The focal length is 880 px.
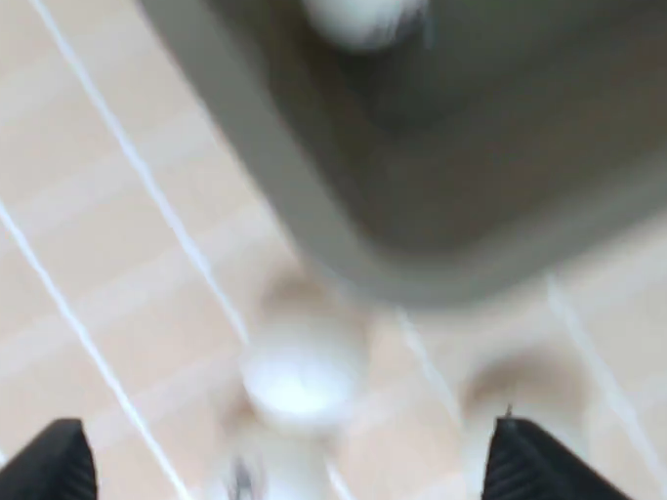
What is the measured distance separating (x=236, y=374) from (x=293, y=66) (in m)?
0.103

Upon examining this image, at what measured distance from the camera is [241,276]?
291mm

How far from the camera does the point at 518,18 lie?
11.15 inches

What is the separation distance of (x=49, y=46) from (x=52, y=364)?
0.106m

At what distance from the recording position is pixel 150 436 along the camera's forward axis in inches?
11.60

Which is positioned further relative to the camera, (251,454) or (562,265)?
(251,454)

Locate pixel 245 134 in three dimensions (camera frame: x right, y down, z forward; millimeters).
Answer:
(-20, -26, 195)

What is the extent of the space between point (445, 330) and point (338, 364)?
0.037 metres

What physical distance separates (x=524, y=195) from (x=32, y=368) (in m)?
0.171

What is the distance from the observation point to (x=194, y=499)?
0.974ft

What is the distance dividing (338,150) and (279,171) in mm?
64

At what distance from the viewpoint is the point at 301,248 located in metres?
0.199

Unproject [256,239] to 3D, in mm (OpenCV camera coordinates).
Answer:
(-26, -3, 290)

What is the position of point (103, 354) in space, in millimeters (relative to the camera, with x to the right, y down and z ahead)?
(-78, 35, 292)

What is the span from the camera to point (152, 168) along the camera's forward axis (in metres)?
0.288

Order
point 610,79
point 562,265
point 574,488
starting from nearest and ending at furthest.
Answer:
point 574,488 → point 562,265 → point 610,79

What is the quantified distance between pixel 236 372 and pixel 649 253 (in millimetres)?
140

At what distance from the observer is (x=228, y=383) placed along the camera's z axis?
11.59 inches

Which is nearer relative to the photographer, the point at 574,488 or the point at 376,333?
the point at 574,488

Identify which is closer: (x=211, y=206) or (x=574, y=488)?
(x=574, y=488)

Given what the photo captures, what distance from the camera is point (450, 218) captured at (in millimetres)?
242

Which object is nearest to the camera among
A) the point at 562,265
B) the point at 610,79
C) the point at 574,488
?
the point at 574,488

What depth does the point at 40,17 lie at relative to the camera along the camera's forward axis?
0.931 ft
